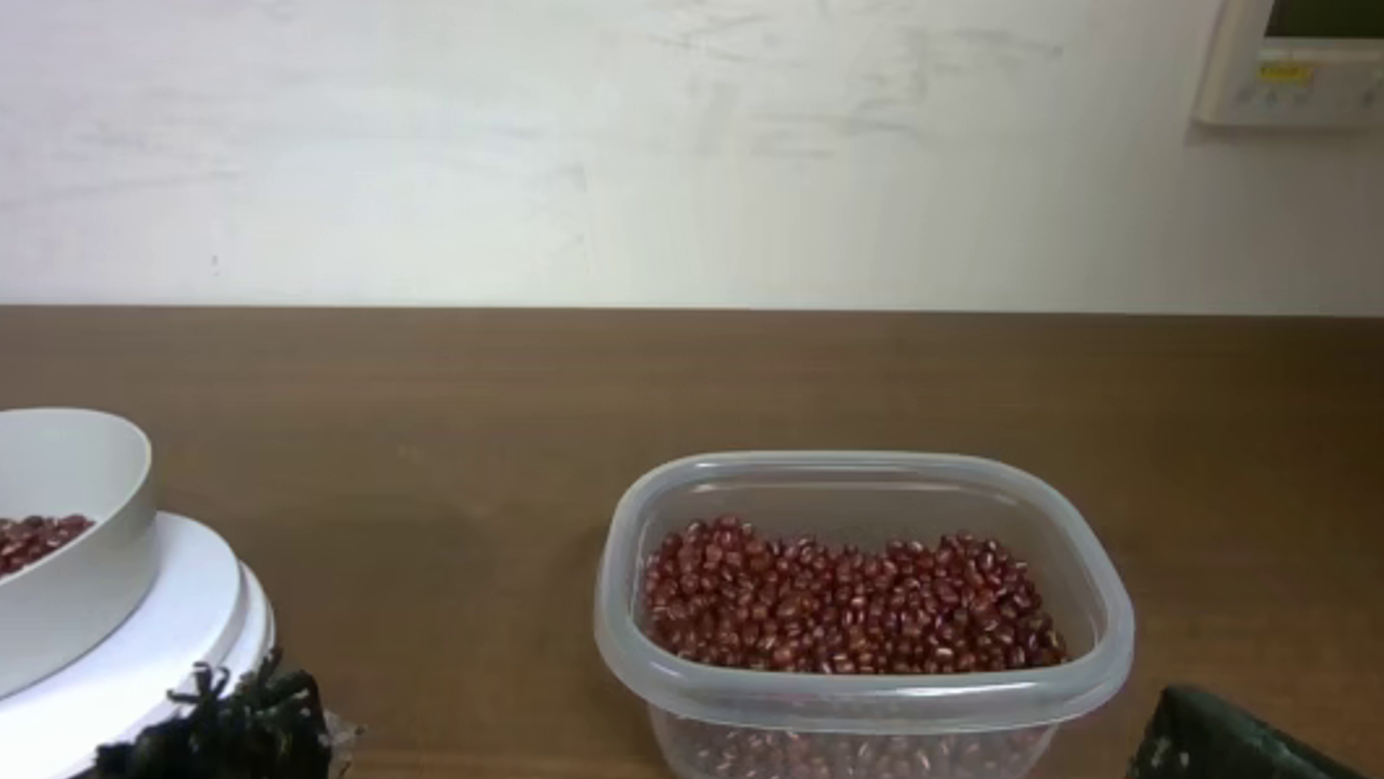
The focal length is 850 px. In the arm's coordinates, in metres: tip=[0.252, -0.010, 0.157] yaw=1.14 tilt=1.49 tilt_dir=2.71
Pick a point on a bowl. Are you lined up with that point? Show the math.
Bowl: pixel (24, 626)
Where the gripper would land, going straight down: below the image
Error right in the image: about -0.208 m
Error up in the image: about 0.113 m
Image right, in the arm's axes = (cos(yaw), sin(yaw)) = (cos(1.14), sin(1.14)) = (0.418, 0.909)
Image up, in the arm's axes = (-sin(yaw), cos(yaw)) = (-0.909, 0.418)
Move = error right * image right + error up * image up = -0.208 * (0.418, 0.909) + 0.113 * (-0.909, 0.418) = (-0.190, -0.142) m
New position = tip + move = (0.252, -0.010) + (-0.190, -0.142) = (0.062, -0.152) m
Distance to move = sqrt((-0.190)^2 + (-0.142)^2) = 0.237 m
Lined up (within 0.02 m)? 0.237 >= 0.02, so no
